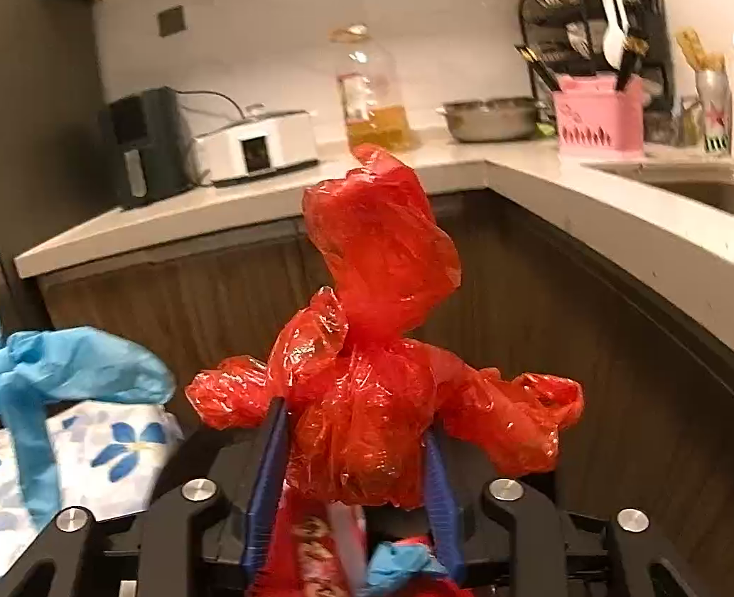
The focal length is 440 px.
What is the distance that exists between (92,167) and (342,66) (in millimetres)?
760

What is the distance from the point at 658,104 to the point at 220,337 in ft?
3.573

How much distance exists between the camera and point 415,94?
1.137 metres

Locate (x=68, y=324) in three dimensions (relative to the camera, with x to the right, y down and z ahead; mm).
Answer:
(-657, 56, 789)

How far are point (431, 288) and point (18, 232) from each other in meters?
1.007

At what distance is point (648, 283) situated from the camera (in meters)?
0.262

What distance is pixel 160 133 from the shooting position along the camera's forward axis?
0.965m

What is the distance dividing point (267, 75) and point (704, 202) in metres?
1.117

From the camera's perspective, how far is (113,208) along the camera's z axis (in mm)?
1116

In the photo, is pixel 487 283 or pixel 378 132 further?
pixel 378 132

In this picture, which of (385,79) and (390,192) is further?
(385,79)

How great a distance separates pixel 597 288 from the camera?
1.332 feet

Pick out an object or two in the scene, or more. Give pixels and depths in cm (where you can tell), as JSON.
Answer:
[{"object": "blue scrap", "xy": [401, 562]}, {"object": "red plastic bag", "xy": [379, 363], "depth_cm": 11.1}]

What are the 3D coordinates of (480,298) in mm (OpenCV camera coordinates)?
(211, -1, 784)

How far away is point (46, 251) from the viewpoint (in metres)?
0.707

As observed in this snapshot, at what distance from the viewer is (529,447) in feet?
0.386

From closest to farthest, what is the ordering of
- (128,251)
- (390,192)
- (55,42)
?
(390,192) < (128,251) < (55,42)

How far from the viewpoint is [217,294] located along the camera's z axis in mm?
772
